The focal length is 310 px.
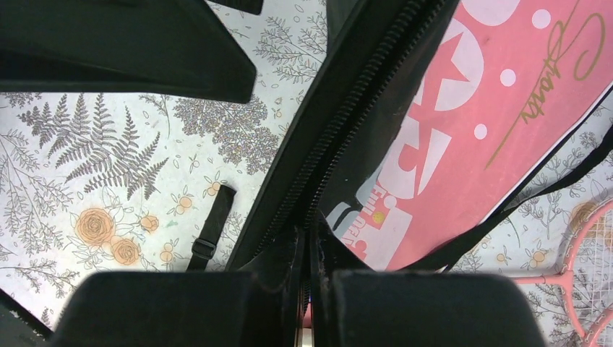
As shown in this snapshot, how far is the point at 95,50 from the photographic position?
7.4 cm

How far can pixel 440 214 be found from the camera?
31.8 cm

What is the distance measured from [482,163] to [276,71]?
23.2 centimetres

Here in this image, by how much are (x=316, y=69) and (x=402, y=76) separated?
0.237 meters

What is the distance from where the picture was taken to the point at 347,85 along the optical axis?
3.56 inches

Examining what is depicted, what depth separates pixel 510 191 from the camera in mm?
319

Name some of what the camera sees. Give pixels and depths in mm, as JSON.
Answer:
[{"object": "loose black strap", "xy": [210, 228], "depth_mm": 323}]

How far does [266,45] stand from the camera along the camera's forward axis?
1.057ft

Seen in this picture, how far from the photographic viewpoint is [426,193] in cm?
31.6

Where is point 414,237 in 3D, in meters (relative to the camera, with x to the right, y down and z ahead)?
(0.107, 0.062, 0.318)

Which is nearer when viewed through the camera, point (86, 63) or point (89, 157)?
point (86, 63)

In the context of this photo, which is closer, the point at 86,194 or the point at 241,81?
the point at 241,81

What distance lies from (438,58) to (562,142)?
0.506 ft

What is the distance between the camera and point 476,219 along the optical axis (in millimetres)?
320

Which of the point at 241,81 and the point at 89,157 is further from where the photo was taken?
the point at 89,157

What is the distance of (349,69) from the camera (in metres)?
0.089

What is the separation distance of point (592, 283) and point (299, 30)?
417mm

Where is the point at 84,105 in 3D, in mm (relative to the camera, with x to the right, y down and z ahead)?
(-232, -74, 320)
